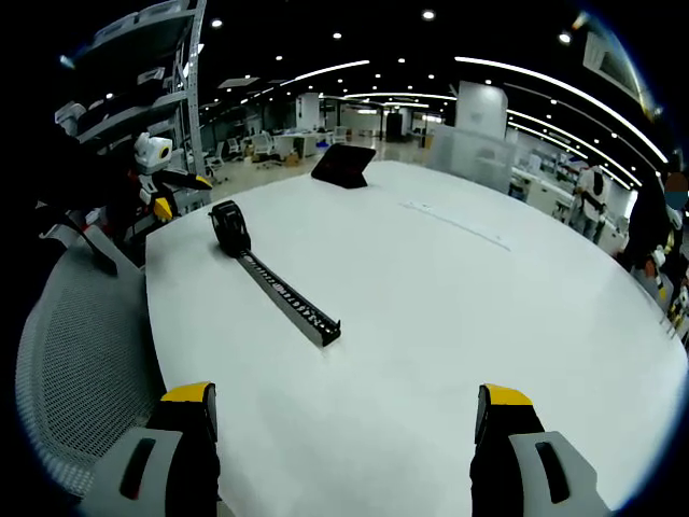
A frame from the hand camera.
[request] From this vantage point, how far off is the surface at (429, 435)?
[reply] 0.151 meters.
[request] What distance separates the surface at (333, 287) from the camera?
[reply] 0.300 meters.
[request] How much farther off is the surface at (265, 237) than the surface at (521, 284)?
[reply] 0.091 meters.
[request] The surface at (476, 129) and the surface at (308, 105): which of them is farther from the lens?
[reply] The surface at (308, 105).
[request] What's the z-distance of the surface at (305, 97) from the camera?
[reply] 4.840 meters.
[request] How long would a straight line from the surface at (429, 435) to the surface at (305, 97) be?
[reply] 6.986 meters.
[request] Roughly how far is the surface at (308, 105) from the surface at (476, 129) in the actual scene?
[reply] 4.431 meters.
